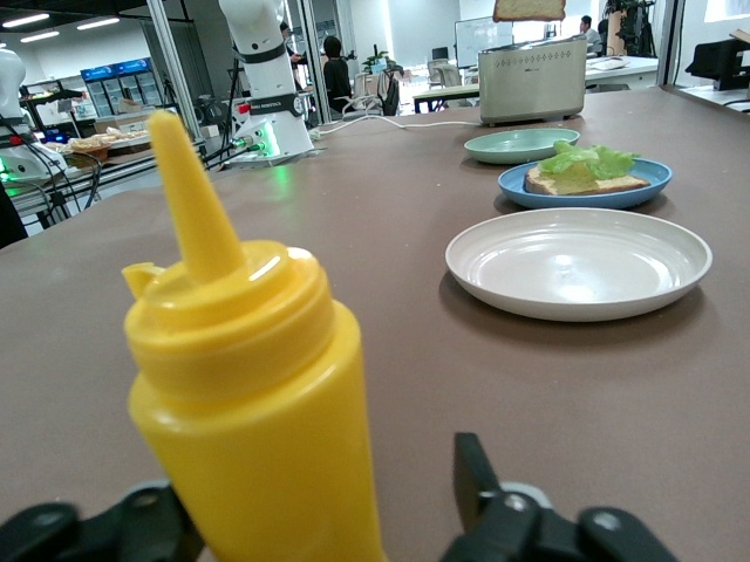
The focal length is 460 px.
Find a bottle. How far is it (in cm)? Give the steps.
Pixel: (252, 398)
Endpoints: (131, 352), (358, 325)
Apparent size = √((358 - 131)² + (352 - 325)²) = 229 px
Real size ≈ 4.4 cm
Depth = focal length · real size / apparent size = 460 · 4.4 / 229 = 8.8 cm
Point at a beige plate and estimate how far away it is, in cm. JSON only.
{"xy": [580, 264], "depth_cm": 38.9}
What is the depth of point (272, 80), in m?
1.06
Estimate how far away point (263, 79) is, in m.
1.06
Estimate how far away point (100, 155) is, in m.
1.82
